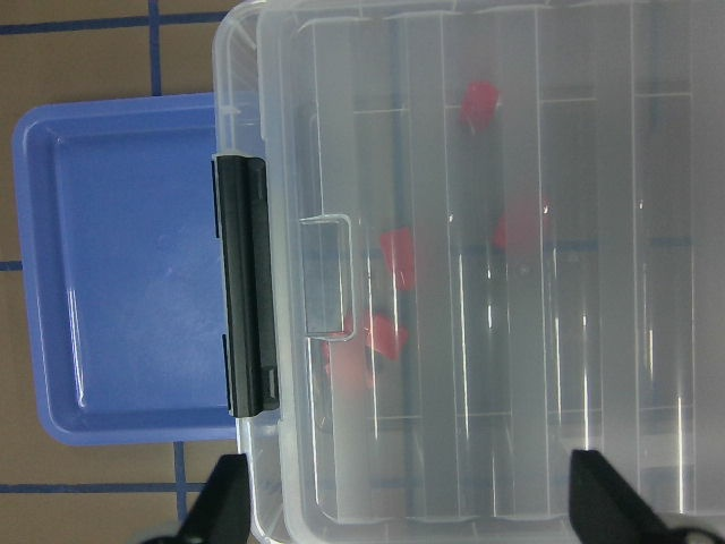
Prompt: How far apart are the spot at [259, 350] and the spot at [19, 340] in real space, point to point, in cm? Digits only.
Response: 34.6

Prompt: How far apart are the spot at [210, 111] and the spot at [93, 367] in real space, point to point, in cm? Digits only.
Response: 28.5

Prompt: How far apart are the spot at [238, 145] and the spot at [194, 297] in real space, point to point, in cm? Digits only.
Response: 23.8

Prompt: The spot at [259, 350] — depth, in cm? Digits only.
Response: 34.4

